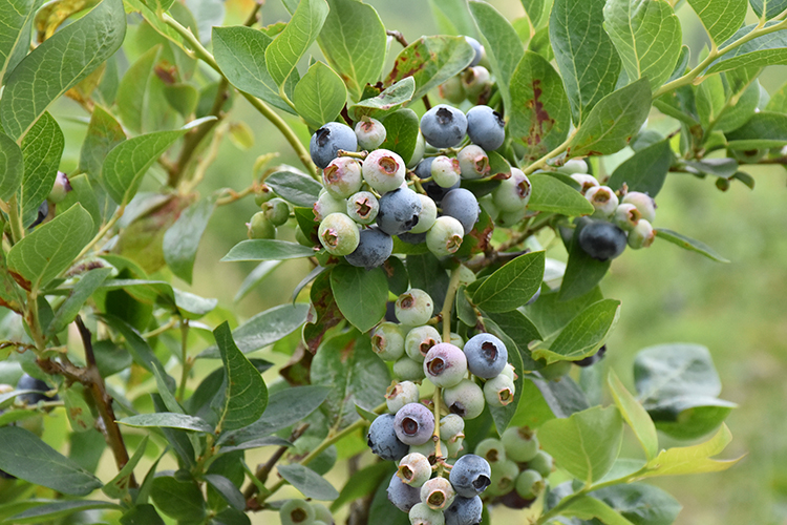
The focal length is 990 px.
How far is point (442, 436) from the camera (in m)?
0.276
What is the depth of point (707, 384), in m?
0.417
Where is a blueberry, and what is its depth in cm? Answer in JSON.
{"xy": [602, 239], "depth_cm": 32.1}
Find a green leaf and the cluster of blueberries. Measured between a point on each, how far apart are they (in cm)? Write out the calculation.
Green leaf: at (39, 165), depth ≈ 30.6 cm
Cluster of blueberries: at (614, 219), depth ≈ 32.5 cm
Offset in the image plane ≈ 18.2 cm
Depth offset = 32.5 - 30.6 = 1.9 cm
Distance = √(offset in the image plane² + depth offset²) = √(18.2² + 1.9²) = 18.3 cm
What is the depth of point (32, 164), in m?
0.305
